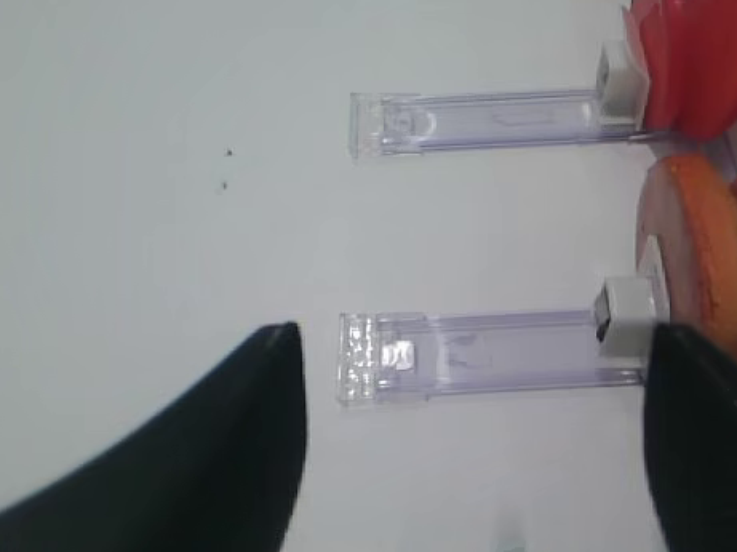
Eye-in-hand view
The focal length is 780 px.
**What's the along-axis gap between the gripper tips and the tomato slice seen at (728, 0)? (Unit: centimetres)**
25.2 cm

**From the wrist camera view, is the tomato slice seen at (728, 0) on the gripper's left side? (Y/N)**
N

